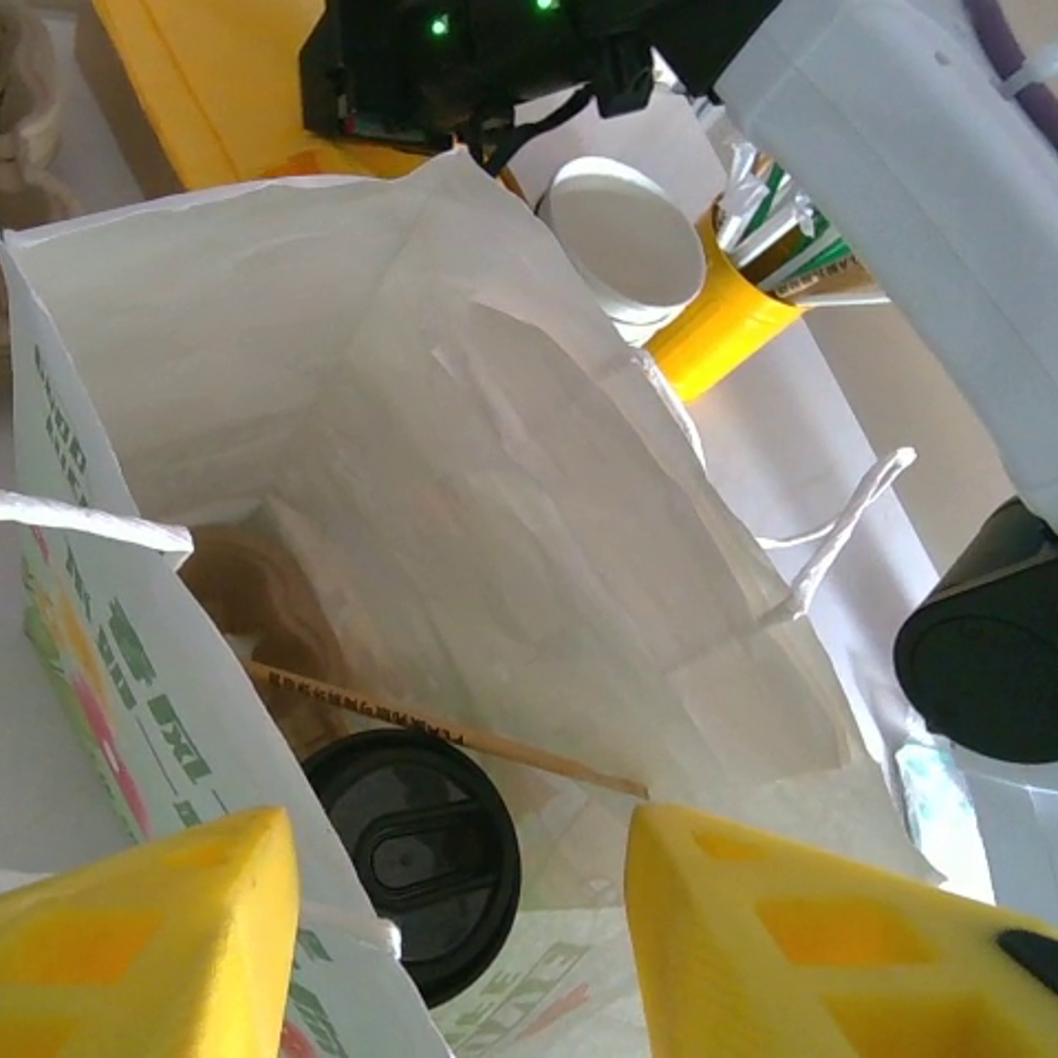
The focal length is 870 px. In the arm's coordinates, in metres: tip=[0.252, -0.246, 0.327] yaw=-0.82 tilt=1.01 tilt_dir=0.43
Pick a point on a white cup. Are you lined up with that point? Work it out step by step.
White cup: at (629, 241)
Where the gripper would land if it went straight down: (313, 893)
Offset right in the picture ≈ 0.162 m
Offset up in the picture ≈ 0.295 m
Picture right, in the arm's axes = (cos(yaw), sin(yaw)) = (cos(-0.82), sin(-0.82)) = (0.682, -0.731)
Picture up, in the arm's axes = (-sin(yaw), cos(yaw)) = (0.731, 0.682)
Move = offset right · picture right + offset up · picture up = 0.162 · (0.682, -0.731) + 0.295 · (0.731, 0.682) = (0.326, 0.083) m
Goal = tip + move = (0.252, -0.246) + (0.326, 0.083) = (0.578, -0.163) m
Length of the move = √(0.326² + 0.083²) = 0.336 m
Lined up (within 0.02 m)? 0.336 ≥ 0.02, so no
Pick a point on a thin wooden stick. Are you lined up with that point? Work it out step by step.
Thin wooden stick: at (501, 748)
Where the gripper would land if it went straight down: (313, 893)
Offset right in the picture ≈ 0.101 m
Offset up in the picture ≈ 0.059 m
Picture right, in the arm's axes = (cos(yaw), sin(yaw)) = (cos(-0.82), sin(-0.82)) = (0.682, -0.731)
Picture up, in the arm's axes = (-sin(yaw), cos(yaw)) = (0.731, 0.682)
Move = offset right · picture right + offset up · picture up = 0.101 · (0.682, -0.731) + 0.059 · (0.731, 0.682) = (0.112, -0.034) m
Goal = tip + move = (0.252, -0.246) + (0.112, -0.034) = (0.364, -0.280) m
Length of the move = √(0.112² + (-0.034)²) = 0.117 m
Lined up (within 0.02 m)? 0.117 ≥ 0.02, so no
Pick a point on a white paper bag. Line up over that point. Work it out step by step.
White paper bag: at (373, 373)
Where the gripper would land if it went straight down: (313, 893)
Offset right in the picture ≈ 0.034 m
Offset up in the picture ≈ 0.167 m
Picture right, in the arm's axes = (cos(yaw), sin(yaw)) = (cos(-0.82), sin(-0.82)) = (0.682, -0.731)
Picture up, in the arm's axes = (-sin(yaw), cos(yaw)) = (0.731, 0.682)
Move = offset right · picture right + offset up · picture up = 0.034 · (0.682, -0.731) + 0.167 · (0.731, 0.682) = (0.145, 0.089) m
Goal = tip + move = (0.252, -0.246) + (0.145, 0.089) = (0.397, -0.157) m
Length of the move = √(0.145² + 0.089²) = 0.170 m
Already lined up (within 0.02 m)? 0.170 ≥ 0.02, so no
